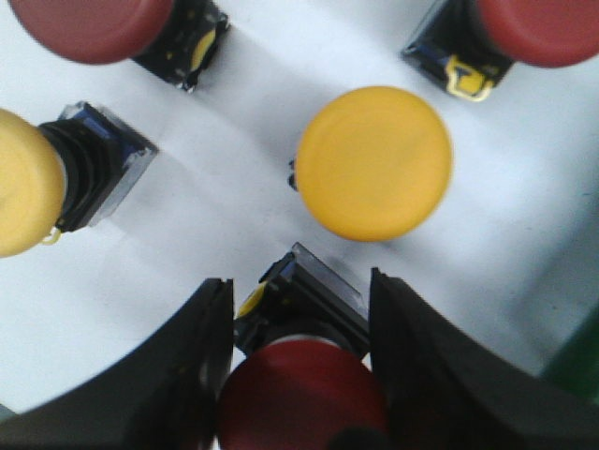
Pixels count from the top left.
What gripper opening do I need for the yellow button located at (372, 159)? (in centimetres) Somewhere near 3.8 centimetres.
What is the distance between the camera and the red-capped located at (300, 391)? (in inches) About 3.7 inches.
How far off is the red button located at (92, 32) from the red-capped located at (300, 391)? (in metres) Best guess: 0.091 metres.
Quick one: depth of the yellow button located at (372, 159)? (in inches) Maybe 4.4 inches.
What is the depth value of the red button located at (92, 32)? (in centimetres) The camera is 10.5 centimetres from the red button located at (92, 32).
